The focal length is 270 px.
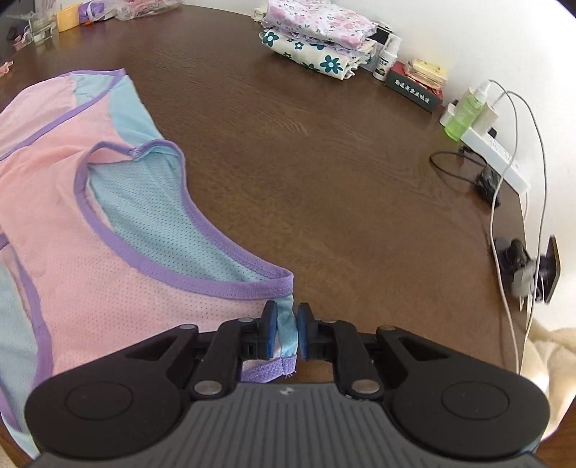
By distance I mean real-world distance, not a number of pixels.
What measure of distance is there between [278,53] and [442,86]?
1.110 ft

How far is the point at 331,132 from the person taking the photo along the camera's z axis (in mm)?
283

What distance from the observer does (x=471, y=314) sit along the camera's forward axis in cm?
20.9

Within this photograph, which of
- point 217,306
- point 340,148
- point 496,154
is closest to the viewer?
point 217,306

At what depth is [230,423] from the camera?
0.139ft

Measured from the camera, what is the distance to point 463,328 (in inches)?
7.85

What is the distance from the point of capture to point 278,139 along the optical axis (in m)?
0.256

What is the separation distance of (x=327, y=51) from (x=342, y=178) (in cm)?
23.6

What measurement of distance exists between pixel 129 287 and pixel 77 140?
0.179 metres

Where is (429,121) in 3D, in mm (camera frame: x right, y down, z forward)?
(240, -208, 377)

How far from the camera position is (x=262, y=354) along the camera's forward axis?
3.91 inches

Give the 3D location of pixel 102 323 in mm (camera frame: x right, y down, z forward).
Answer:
(-120, 51, 138)

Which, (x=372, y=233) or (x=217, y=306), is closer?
(x=217, y=306)

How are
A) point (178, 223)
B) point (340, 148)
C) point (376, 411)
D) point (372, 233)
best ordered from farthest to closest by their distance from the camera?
1. point (340, 148)
2. point (372, 233)
3. point (178, 223)
4. point (376, 411)

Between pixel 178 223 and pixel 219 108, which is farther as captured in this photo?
pixel 219 108

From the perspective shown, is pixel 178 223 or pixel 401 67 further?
pixel 401 67

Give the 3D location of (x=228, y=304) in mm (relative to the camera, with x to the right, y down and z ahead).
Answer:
(-38, 38, 166)

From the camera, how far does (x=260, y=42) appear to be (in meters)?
0.394

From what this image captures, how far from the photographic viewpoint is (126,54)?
308 mm

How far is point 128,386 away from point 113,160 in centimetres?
21.8

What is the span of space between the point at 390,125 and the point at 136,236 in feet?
1.090

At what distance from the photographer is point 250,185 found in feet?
0.721

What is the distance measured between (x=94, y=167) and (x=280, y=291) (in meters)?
0.195
